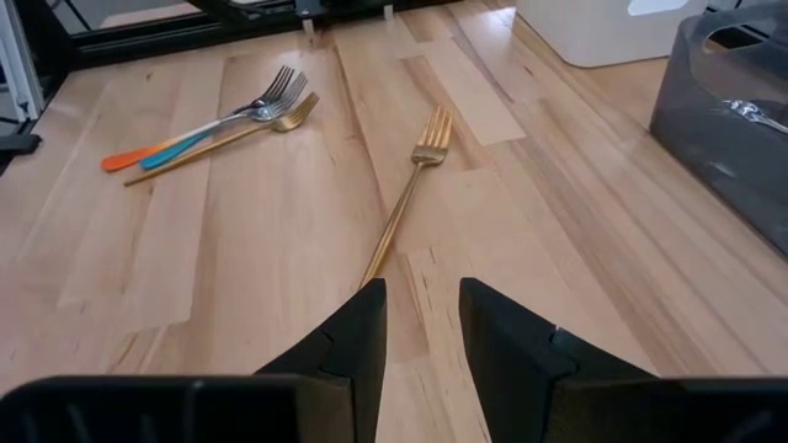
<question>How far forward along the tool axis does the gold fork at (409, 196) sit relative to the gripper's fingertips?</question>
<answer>194 millimeters.</answer>
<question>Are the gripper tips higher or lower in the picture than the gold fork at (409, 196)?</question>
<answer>Lower.</answer>
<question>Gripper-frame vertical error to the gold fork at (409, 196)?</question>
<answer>Down: 31 millimeters.</answer>
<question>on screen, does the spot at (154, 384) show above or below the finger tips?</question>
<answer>Below.</answer>
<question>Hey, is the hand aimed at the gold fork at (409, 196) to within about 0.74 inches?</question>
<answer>No</answer>
